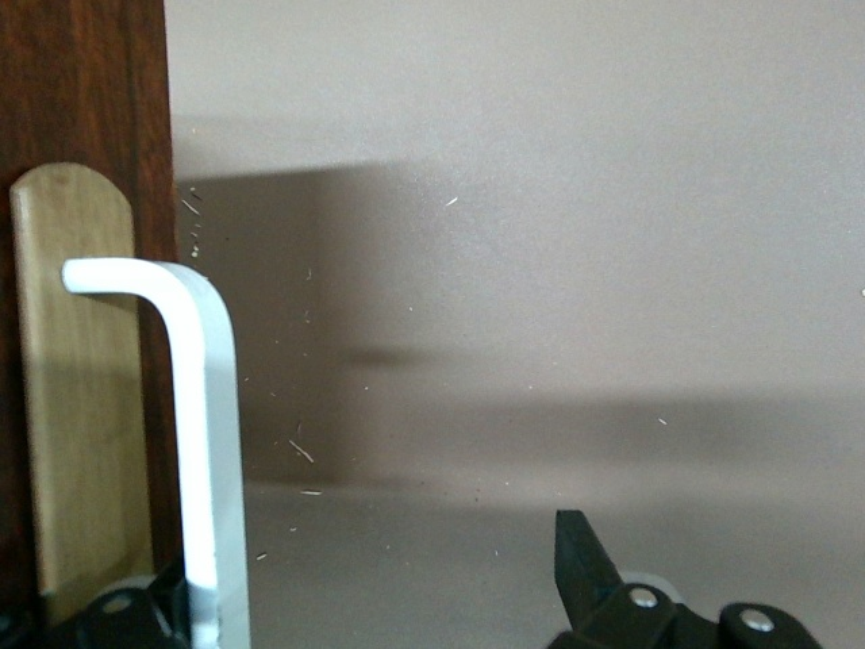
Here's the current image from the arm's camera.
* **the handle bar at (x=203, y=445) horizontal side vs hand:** Left
